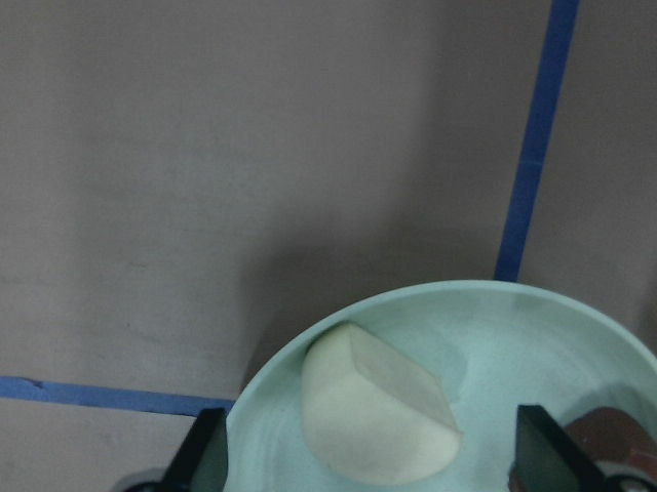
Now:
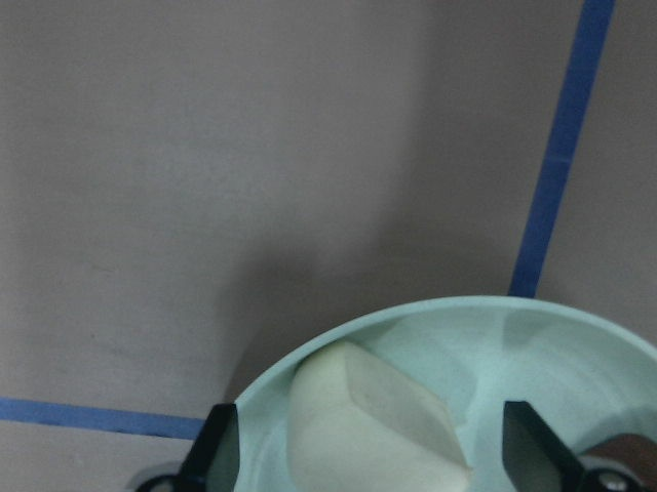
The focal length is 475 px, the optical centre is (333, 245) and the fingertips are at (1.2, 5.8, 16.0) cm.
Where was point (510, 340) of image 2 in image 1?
[496, 323]
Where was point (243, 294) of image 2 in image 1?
[260, 285]
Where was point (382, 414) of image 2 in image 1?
[383, 383]
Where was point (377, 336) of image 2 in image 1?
[377, 320]
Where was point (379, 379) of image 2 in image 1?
[380, 356]
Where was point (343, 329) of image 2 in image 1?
[348, 311]
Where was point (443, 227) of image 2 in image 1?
[434, 223]
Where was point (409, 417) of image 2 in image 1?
[407, 388]
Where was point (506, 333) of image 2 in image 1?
[492, 317]
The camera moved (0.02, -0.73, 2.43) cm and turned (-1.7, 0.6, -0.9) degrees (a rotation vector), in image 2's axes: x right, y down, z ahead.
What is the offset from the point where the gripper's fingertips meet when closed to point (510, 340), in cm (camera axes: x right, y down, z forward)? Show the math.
Match in image 1: (496, 323)
Lens distortion: small
With the camera's turn undone = (496, 323) rotated by (1.7, -0.6, 0.9) degrees = (489, 311)
Disparity in y = 311 − 340 = -29 px
Pixels from centre = 311 − 245 = 66 px
Depth = (focal length × move down − pixels from centre × move ahead) ÷ disparity = (475 × (-0.73) − 66 × 2.43) ÷ (-29) = (-346.75 − 160.38) ÷ (-29) = -507.13 ÷ (-29) = 17.5 cm
Right of the camera = (x − centre x) × depth ÷ focal length = (510 − 333) × 17.5 ÷ 475 = 6.5 cm
Down from the camera = (y − centre y) × depth ÷ focal length = (340 − 245) × 17.5 ÷ 475 = 3.5 cm
From the fingertips = (right, down, depth) − fingertips = (6.5, 3.5, 17.5) − (1.2, 5.8, 16.0) = (5.3, -2.3, 1.5) cm
Between the fingers? no
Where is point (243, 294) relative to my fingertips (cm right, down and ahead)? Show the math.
Match in image 1: (260, 285)
Lens distortion: small
With the camera's turn undone = (260, 285) rotated by (1.7, -0.6, 0.9) degrees = (255, 270)
Disparity in y = 270 − 294 = -24 px
Pixels from centre = 270 − 245 = 25 px
Depth = (focal length × move down − pixels from centre × move ahead) ÷ disparity = (475 × (-0.73) − 25 × 2.43) ÷ (-24) = (-346.75 − 60.75) ÷ (-24) = -407.5 ÷ (-24) = 17.0 cm
Right of the camera = (x − centre x) × depth ÷ focal length = (243 − 333) × 17.0 ÷ 475 = -3.2 cm
Down from the camera = (y − centre y) × depth ÷ focal length = (294 − 245) × 17.0 ÷ 475 = 1.8 cm
From the fingertips = (right, down, depth) − fingertips = (-3.2, 1.8, 17.0) − (1.2, 5.8, 16.0) = (-4.4, -4.0, 1.0) cm
Between the fingers? no
